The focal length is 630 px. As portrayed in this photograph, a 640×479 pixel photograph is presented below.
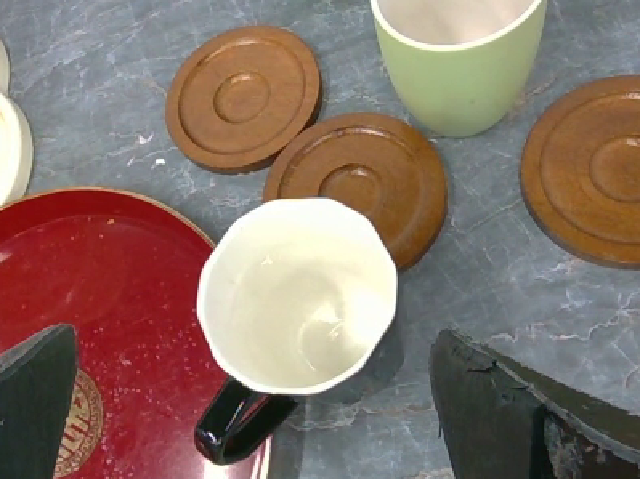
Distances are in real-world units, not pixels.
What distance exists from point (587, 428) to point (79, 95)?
462mm

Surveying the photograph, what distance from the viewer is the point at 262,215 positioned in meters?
0.269

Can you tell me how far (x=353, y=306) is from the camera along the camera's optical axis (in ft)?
0.831

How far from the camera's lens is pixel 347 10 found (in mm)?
441

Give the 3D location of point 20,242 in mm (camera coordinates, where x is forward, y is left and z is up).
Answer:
(429, 214, -2)

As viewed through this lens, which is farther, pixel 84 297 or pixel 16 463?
pixel 84 297

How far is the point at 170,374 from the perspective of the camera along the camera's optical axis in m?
0.370

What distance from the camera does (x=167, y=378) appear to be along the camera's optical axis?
0.369 meters

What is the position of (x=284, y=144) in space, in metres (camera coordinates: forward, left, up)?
(0.402, 0.023, 0.060)

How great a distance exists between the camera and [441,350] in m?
0.145

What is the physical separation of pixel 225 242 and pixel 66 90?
0.284 m

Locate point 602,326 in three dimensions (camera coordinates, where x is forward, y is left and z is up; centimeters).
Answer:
(33.3, -14.3, -4.5)

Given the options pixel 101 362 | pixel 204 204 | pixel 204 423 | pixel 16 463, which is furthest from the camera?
pixel 204 204

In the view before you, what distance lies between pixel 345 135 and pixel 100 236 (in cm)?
17.7

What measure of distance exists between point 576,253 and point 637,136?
73 mm

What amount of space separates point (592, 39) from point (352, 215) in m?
0.226

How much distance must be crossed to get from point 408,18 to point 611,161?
135 millimetres

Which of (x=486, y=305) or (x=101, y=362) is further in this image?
(x=101, y=362)

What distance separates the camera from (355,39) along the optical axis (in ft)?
1.413

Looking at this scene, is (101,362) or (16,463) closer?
(16,463)

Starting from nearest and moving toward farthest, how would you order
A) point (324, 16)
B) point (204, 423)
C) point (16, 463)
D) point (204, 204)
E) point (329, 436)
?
point (16, 463) < point (204, 423) < point (329, 436) < point (204, 204) < point (324, 16)

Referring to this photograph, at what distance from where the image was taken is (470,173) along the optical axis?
14.91 inches

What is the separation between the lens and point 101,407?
0.371m
